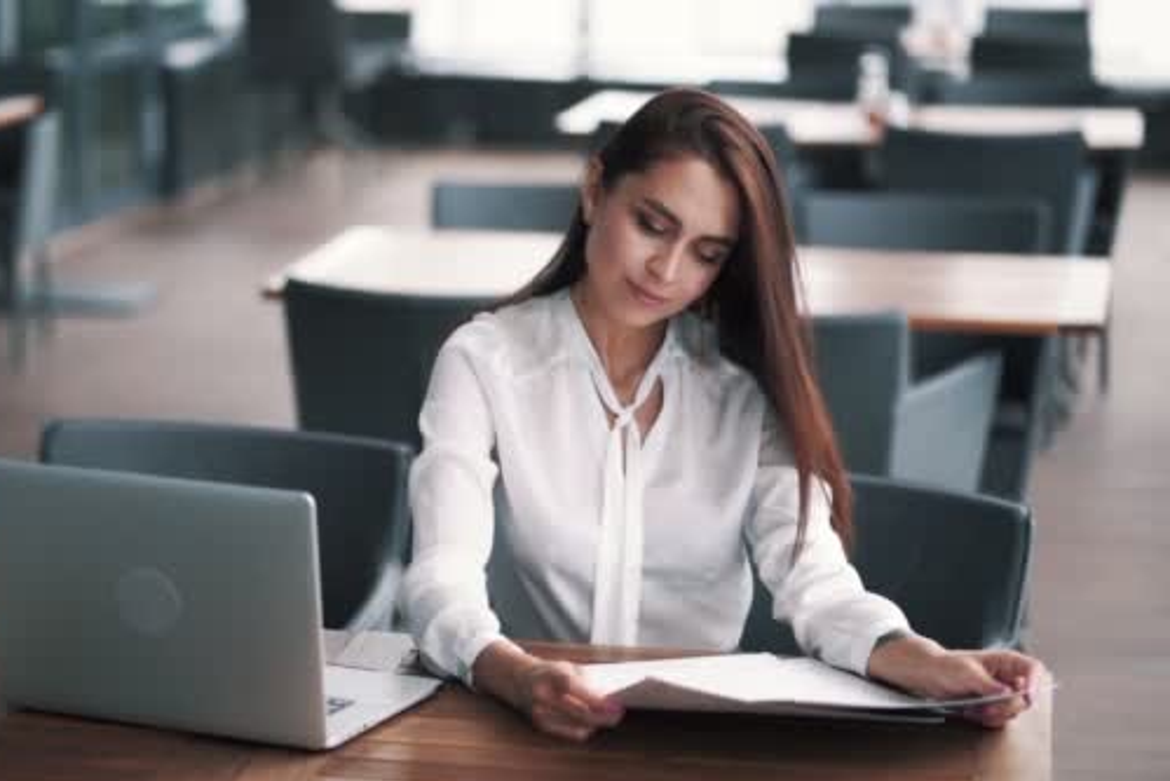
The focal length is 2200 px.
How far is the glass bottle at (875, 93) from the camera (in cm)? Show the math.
Edge pixels: (877, 46), (875, 129)
Physical size ≈ 26.5 cm
Size in pixels = sqrt((877 - 875)^2 + (129 - 46)^2) = 83 px
Distance = focal length * physical size / size in pixels = 2200 * 26.5 / 83 = 702.4 cm
